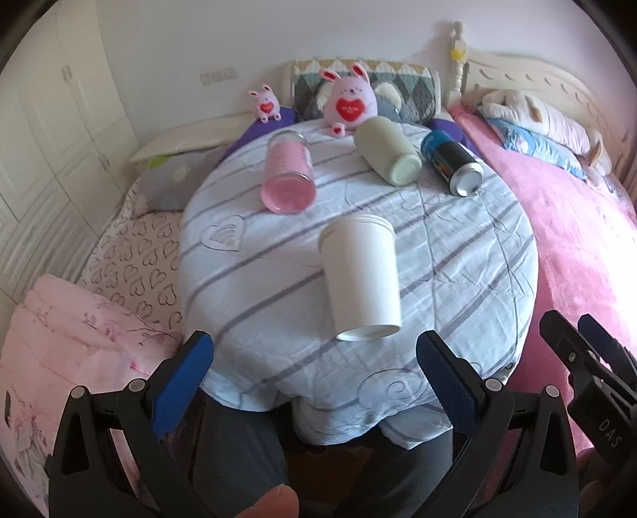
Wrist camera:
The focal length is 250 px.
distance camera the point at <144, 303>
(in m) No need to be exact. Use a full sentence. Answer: The point at <144, 303> is at a depth of 0.76 m.
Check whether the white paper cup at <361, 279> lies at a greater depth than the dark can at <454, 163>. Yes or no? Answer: no
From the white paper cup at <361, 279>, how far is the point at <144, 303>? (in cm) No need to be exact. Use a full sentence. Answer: Going straight from the white paper cup at <361, 279> to the point at <144, 303> covers 89 cm.
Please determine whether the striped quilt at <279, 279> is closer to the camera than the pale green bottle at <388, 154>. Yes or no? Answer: yes
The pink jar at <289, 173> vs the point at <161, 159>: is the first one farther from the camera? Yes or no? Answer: no
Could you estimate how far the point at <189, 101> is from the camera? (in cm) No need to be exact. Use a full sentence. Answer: The point at <189, 101> is at a depth of 123 cm.
